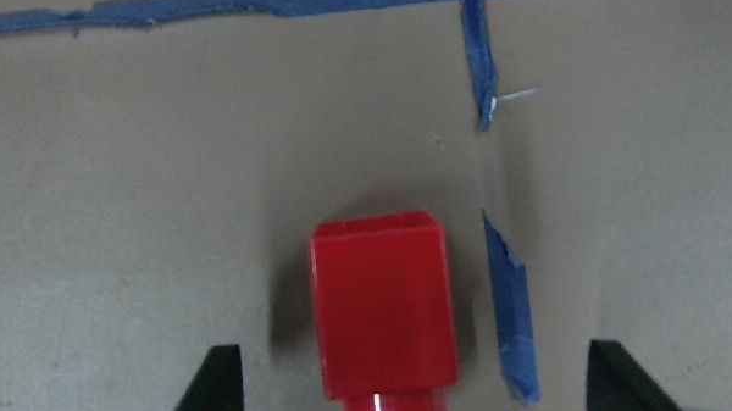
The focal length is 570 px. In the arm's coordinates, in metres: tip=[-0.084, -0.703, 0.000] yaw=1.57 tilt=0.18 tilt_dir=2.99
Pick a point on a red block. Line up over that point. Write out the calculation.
Red block: pixel (381, 310)
Where the gripper would land: (411, 355)
Offset right in the image ≈ -0.010 m
Offset up in the image ≈ 0.019 m
Image right, in the arm's axes = (cos(yaw), sin(yaw)) = (cos(1.57), sin(1.57)) = (0.001, 1.000)
Image up, in the arm's axes = (-sin(yaw), cos(yaw)) = (-1.000, 0.001)
Move = offset right × image right + offset up × image up = -0.010 × (0.001, 1.000) + 0.019 × (-1.000, 0.001) = (-0.019, -0.010) m
Goal = tip + move = (-0.084, -0.703) + (-0.019, -0.010) = (-0.103, -0.713) m
Distance to move = √((-0.019)² + (-0.010)²) = 0.021 m
Lined up before the move (within 0.02 m)? 0.021 ≥ 0.02, so no
